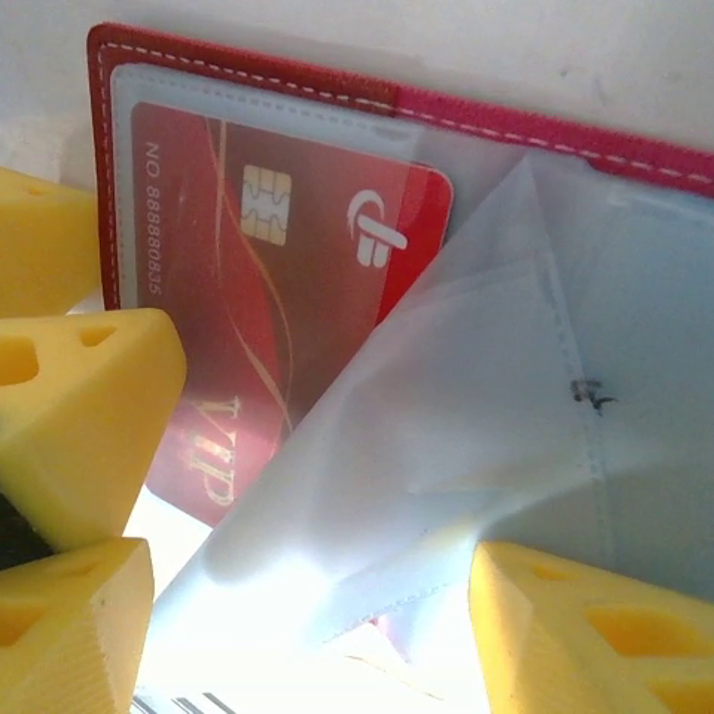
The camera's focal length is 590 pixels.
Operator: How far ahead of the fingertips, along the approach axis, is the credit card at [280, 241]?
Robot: 23 millimetres
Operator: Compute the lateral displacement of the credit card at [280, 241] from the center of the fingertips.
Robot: left by 5 millimetres
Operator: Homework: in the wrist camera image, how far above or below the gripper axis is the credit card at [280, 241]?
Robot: up by 47 millimetres
